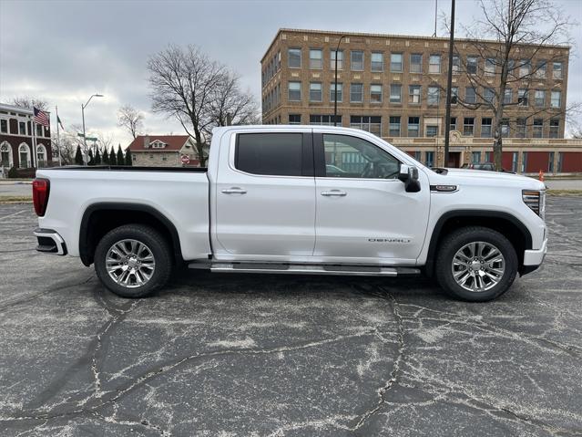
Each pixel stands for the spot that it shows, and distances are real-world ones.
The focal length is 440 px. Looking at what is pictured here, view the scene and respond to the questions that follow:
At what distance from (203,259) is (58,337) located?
1.64 m

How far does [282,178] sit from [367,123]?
148 feet

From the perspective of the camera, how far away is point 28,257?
7559 mm

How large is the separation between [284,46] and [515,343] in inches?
1817

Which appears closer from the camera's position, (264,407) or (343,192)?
(264,407)

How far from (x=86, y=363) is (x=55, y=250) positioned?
203 cm

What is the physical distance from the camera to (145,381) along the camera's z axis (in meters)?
3.30

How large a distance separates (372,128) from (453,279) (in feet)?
148

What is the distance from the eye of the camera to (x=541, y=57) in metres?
45.2

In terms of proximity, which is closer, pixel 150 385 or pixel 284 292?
pixel 150 385

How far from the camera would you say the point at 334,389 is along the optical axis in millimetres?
3193

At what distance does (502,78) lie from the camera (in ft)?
78.6

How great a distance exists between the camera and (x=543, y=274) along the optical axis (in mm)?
6379

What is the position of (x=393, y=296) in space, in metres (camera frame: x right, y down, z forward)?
(1.22, 0.93, 5.33)

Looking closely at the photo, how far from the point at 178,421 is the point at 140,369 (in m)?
0.80

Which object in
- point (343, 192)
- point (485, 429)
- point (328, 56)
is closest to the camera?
point (485, 429)

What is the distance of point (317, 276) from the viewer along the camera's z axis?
6.17 metres

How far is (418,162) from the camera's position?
499cm

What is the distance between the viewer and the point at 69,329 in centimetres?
426

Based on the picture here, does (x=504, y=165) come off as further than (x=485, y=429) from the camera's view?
Yes

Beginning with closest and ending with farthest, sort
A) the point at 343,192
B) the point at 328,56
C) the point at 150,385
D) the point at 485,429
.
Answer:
the point at 485,429, the point at 150,385, the point at 343,192, the point at 328,56

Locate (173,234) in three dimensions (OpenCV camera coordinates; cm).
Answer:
(-132, 17, 501)

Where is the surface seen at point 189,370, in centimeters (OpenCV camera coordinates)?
(-79, 118, 346)
